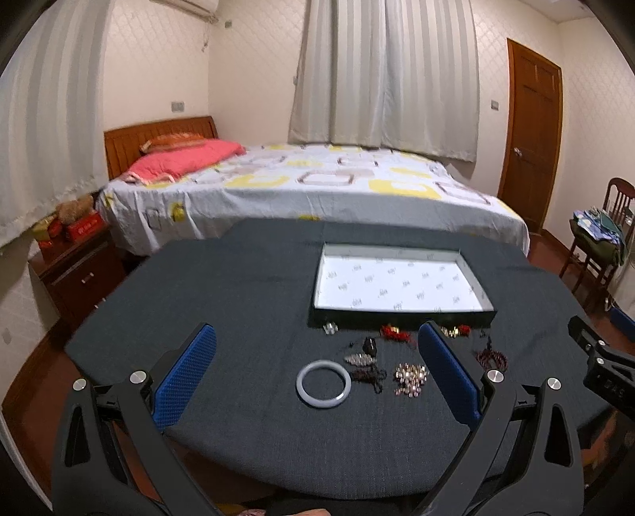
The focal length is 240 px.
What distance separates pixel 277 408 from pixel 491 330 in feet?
1.232

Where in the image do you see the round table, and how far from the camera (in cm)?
(238, 310), 40.1 cm

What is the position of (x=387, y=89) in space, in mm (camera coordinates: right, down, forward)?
(589, -1407, 1647)

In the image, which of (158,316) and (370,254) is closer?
(158,316)

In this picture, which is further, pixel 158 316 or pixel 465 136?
pixel 465 136

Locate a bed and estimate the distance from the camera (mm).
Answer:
[318, 187], 836 mm

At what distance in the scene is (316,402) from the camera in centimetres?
26.0

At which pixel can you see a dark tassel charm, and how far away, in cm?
[369,375], 29.0 cm

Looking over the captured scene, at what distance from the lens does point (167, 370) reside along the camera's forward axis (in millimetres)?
70

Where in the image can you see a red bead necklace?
(492, 357)

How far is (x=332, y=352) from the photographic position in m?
0.333

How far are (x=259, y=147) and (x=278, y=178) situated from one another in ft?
4.311

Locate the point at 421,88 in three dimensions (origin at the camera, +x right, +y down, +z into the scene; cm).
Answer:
(86.0, -139.7, 155.1)

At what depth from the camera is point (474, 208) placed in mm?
701

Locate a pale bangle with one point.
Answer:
(324, 383)

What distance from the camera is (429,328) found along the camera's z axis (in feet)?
0.317

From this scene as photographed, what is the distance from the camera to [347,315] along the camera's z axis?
0.365m

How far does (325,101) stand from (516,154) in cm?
194.2

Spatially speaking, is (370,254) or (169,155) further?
(169,155)

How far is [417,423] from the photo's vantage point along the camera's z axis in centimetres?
22.7

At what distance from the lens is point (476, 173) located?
188.9cm

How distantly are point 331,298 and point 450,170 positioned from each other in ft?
6.889

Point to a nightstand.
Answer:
(76, 270)
